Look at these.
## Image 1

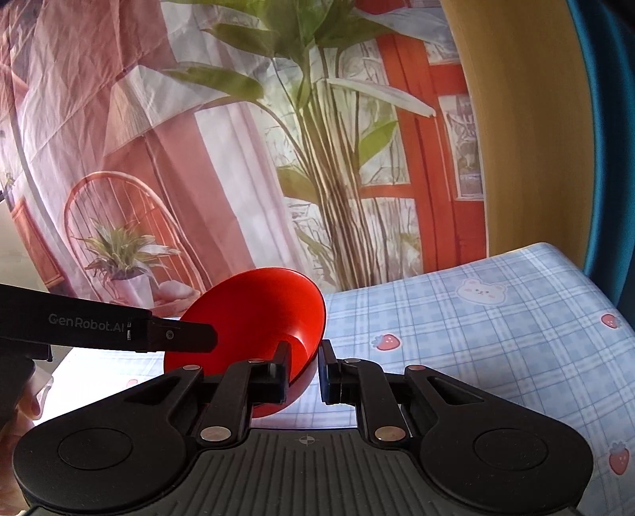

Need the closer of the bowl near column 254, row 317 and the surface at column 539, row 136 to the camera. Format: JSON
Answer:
{"answer": "bowl near column 254, row 317"}
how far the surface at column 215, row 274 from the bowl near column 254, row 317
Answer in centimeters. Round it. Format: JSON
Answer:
{"answer_cm": 39}
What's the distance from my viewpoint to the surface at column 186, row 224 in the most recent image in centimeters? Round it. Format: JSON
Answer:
{"answer_cm": 52}
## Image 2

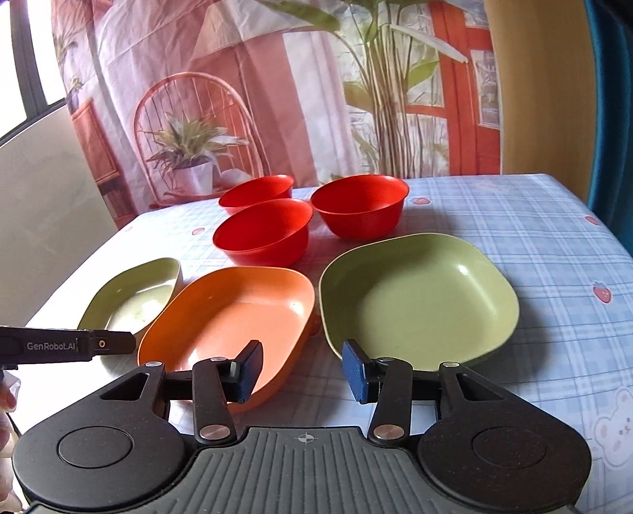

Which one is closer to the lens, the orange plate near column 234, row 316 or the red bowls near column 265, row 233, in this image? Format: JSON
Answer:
{"answer": "orange plate"}
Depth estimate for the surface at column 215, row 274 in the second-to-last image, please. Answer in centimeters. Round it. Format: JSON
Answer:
{"answer_cm": 58}
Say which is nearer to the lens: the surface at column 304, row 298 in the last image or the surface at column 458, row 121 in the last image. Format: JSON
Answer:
{"answer": "surface at column 304, row 298 in the last image"}
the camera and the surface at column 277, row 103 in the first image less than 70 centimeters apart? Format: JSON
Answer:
{"answer": true}
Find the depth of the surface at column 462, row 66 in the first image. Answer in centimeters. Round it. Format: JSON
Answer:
{"answer_cm": 28}
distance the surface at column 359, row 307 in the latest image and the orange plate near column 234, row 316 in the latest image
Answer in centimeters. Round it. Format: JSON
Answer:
{"answer_cm": 12}
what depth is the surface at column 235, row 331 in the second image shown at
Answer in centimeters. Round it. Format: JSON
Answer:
{"answer_cm": 27}
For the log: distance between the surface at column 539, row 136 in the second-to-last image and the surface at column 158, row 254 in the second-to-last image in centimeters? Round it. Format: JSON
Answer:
{"answer_cm": 74}
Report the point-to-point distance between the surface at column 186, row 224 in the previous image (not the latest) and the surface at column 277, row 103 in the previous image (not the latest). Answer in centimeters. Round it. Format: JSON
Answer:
{"answer_cm": 28}
